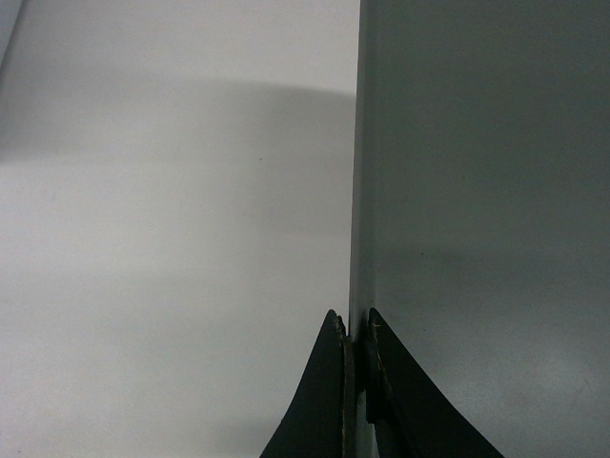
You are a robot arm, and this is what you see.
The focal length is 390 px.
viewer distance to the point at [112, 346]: 8.3 in
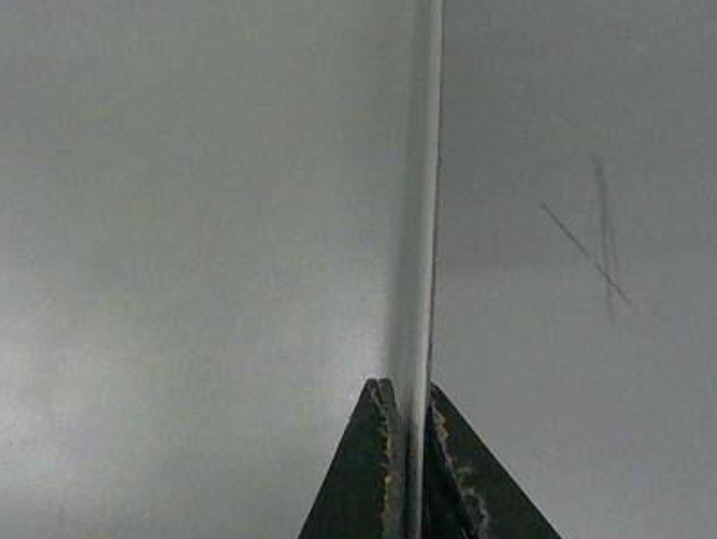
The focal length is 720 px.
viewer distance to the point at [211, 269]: 5.0 in
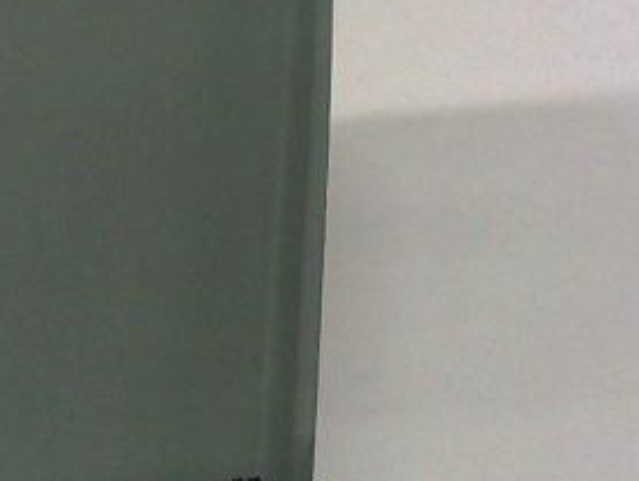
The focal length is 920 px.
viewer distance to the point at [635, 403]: 10.1 in
